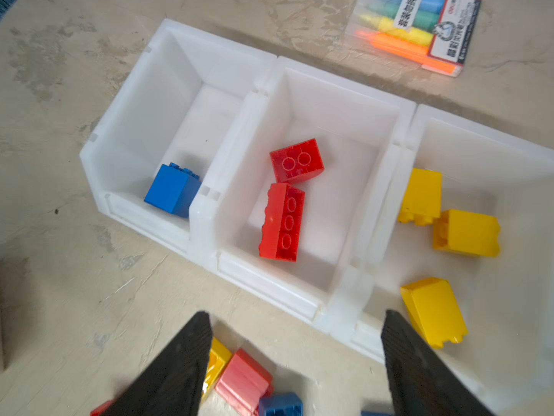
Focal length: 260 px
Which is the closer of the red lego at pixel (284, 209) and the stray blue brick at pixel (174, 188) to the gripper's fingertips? the red lego
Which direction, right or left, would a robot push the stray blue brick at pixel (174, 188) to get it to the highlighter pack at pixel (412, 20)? right
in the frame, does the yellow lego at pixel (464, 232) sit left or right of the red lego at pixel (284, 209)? right
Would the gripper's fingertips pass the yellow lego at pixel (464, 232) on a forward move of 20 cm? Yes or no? yes
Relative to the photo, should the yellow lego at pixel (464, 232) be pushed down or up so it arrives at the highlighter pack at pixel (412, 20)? up
